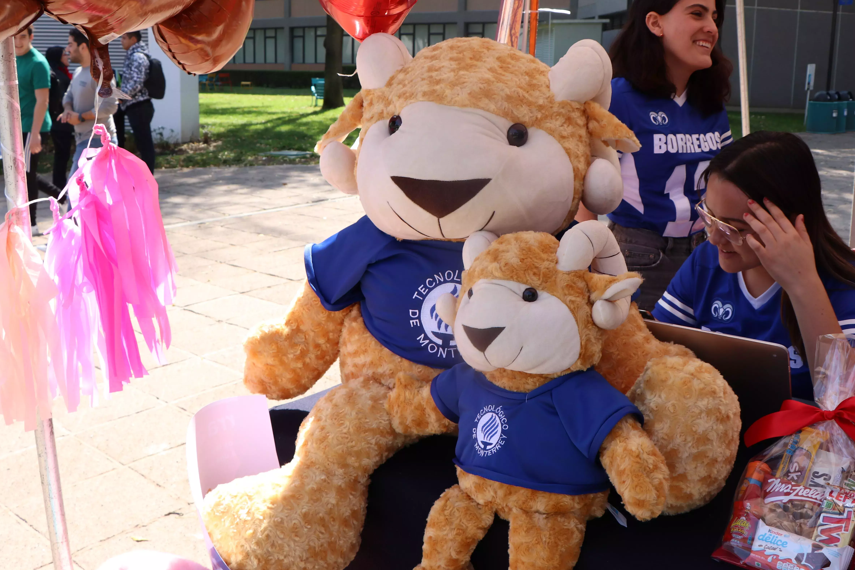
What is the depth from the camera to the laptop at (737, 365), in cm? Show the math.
Opposite edges: (644, 320), (746, 430)
Physical size across the line of sight ~ 28.6 cm
Apparent size = sqrt((746 - 644)**2 + (430 - 320)**2) = 150 px
Focal length ~ 800 px
Depth = focal length * physical size / apparent size = 800 * 28.6 / 150 = 152.5 cm
